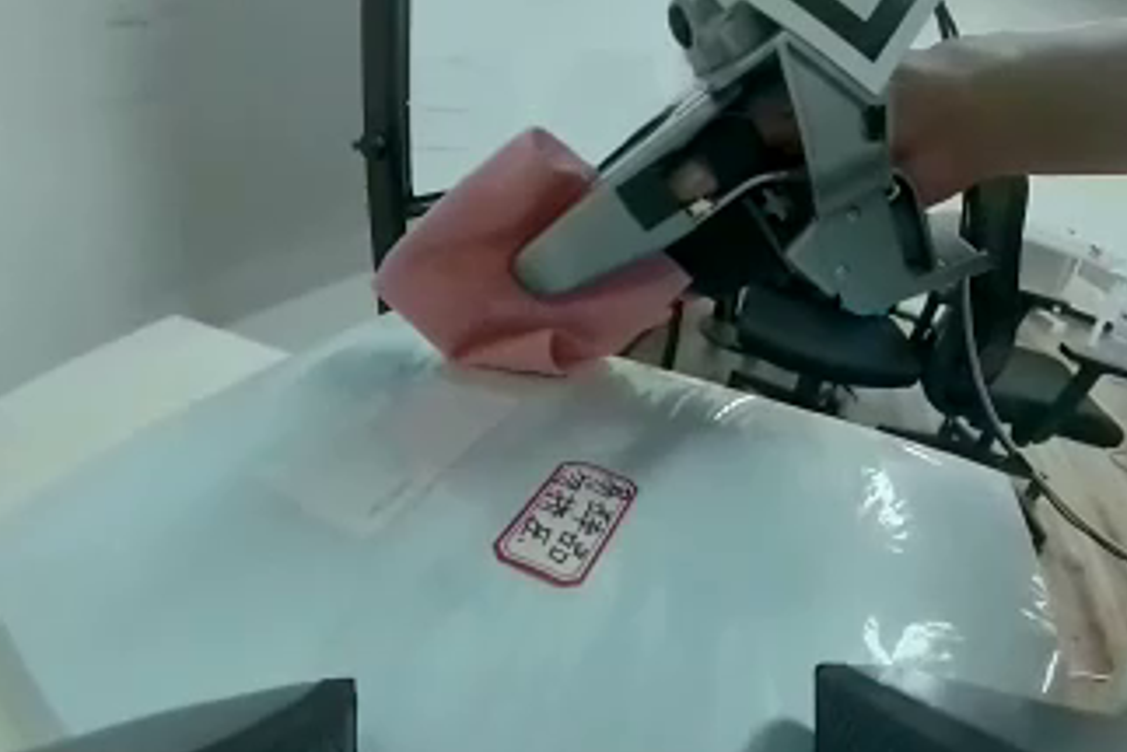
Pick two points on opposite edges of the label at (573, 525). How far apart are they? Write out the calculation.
Real size: about 3.0 cm
Edges: (530, 498), (607, 547)
Apparent size = sqrt((607 - 530)^2 + (547 - 498)^2) = 91 px
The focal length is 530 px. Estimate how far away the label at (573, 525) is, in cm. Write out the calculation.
Distance = focal length * real size / apparent size = 530 * 3.0 / 91 = 17.5 cm
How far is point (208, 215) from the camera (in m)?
0.552
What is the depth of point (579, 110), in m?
0.714
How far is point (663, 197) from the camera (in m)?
0.170
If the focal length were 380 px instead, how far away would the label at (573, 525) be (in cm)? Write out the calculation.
Distance = focal length * real size / apparent size = 380 * 3.0 / 91 = 12.5 cm
